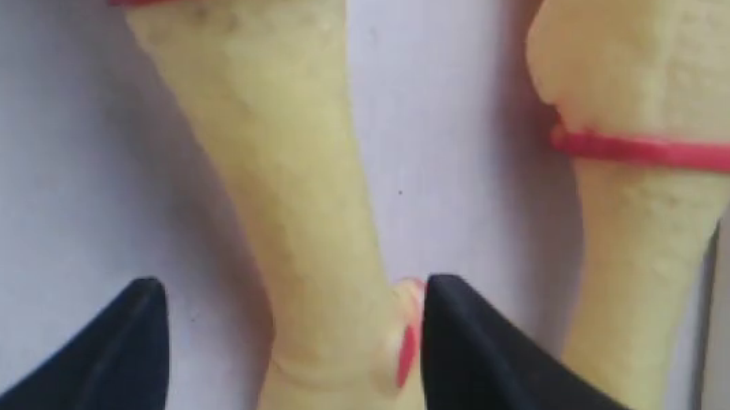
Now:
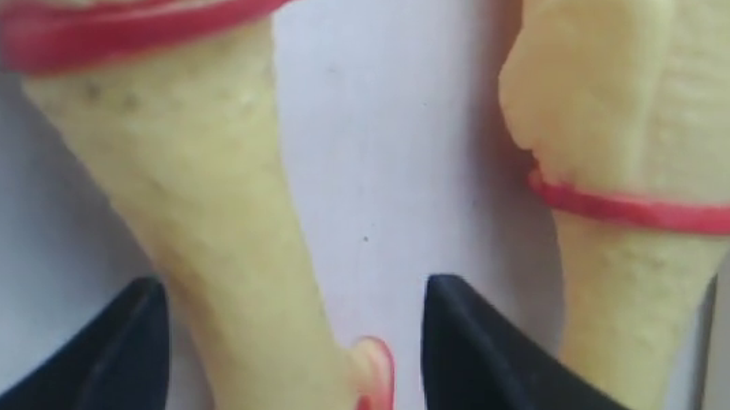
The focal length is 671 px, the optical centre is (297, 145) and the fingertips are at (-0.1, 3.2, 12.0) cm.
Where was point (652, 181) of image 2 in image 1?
[670, 121]
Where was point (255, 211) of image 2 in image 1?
[326, 135]
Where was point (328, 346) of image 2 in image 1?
[379, 274]
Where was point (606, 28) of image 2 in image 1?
out of view
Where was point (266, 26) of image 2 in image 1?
out of view
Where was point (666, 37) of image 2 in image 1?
out of view
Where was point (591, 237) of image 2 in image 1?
[611, 179]
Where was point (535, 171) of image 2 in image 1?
[558, 125]
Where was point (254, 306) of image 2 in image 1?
[320, 226]
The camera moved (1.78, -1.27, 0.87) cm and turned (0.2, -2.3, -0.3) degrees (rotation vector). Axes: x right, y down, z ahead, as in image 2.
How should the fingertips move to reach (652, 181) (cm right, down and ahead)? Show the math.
In image 1: (670, 121)
Lens distortion: small
Corrected for the turn = (670, 121) rotated by (-0.2, 2.3, 0.3) degrees = (706, 125)
Parallax in y = 125 - 181 = -56 px
Pixels from centre = 125 - 145 = -20 px
Depth = (focal length × move down - pixels from centre × move ahead) / parallax = (671 × (-1.27) - (-20) × 0.87) / (-56) = (-852.17 - (-17.4)) / (-56) = -834.77 / (-56) = 14.9 cm
Right of the camera = (x - centre x) × depth / focal length = (652 - 297) × 14.9 / 671 = 7.9 cm
Down from the camera = (y - centre y) × depth / focal length = (181 - 145) × 14.9 / 671 = 0.8 cm
From the fingertips = (right, down, depth) - fingertips = (7.9, 0.8, 14.9) - (-0.1, 3.2, 12.0) = (8.0, -2.4, 2.9) cm
Would closing now pinch that exact spot? no
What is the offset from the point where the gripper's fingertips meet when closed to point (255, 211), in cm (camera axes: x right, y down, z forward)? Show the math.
In image 1: (326, 135)
Lens distortion: small
Corrected for the turn = (326, 135) rotated by (-0.2, 2.3, 0.3) degrees = (353, 138)
Parallax in x = 353 - 255 = 98 px
Pixels from centre = 353 - 297 = 56 px
Depth = (focal length × move right - pixels from centre × move ahead) / parallax = (671 × 1.78 - 56 × 0.87) / 98 = (1194.38 - 48.72) / 98 = 1145.66 / 98 = 11.7 cm
Right of the camera = (x - centre x) × depth / focal length = (255 - 297) × 11.7 / 671 = -0.7 cm
Down from the camera = (y - centre y) × depth / focal length = (211 - 145) × 11.7 / 671 = 1.2 cm
From the fingertips = (right, down, depth) - fingertips = (-0.7, 1.2, 11.7) - (-0.1, 3.2, 12.0) = (-0.6, -2.0, -0.3) cm
Would closing now pinch that exact spot? no
